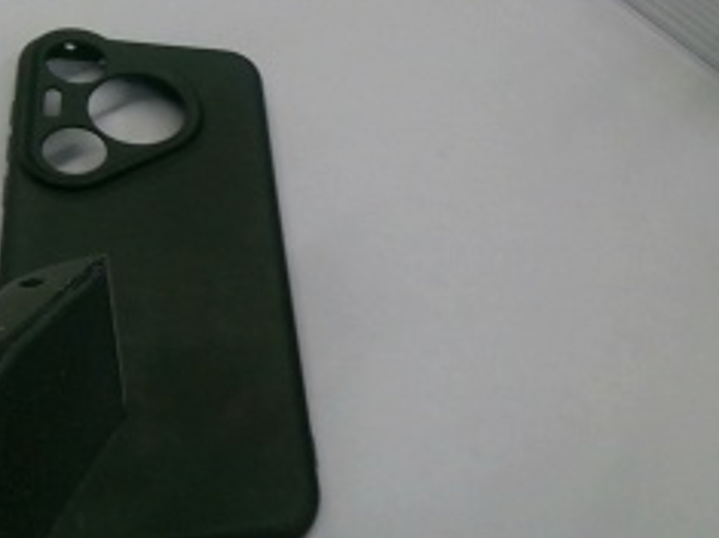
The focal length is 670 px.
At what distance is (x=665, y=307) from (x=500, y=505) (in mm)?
107

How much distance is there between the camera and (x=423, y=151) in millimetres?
251

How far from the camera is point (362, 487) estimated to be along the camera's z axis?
180mm

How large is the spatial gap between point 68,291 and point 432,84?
8.46 inches

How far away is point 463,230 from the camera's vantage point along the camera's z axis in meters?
0.24

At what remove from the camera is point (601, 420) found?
0.696ft

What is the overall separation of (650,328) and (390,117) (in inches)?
4.86

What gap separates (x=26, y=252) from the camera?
0.583ft

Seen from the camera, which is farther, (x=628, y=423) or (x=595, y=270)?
(x=595, y=270)

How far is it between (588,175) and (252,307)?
0.16m

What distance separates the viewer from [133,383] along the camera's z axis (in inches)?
6.61

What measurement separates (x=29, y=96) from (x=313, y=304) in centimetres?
10.7

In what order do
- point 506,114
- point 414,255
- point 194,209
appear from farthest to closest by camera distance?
point 506,114 → point 414,255 → point 194,209

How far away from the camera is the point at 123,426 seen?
16.2 cm

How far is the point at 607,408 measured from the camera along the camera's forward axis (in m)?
0.21

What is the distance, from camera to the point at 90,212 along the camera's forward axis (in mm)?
187

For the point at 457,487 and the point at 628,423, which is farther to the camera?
the point at 628,423

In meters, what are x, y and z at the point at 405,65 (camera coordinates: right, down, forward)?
(0.019, -0.083, 0.272)

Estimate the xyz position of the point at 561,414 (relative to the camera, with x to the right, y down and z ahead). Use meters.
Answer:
(0.064, 0.046, 0.209)

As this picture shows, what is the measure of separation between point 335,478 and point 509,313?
83mm

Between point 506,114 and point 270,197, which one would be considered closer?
point 270,197

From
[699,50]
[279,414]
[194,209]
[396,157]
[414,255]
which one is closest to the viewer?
[279,414]

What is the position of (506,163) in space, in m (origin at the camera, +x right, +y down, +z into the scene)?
(0.057, -0.041, 0.259)
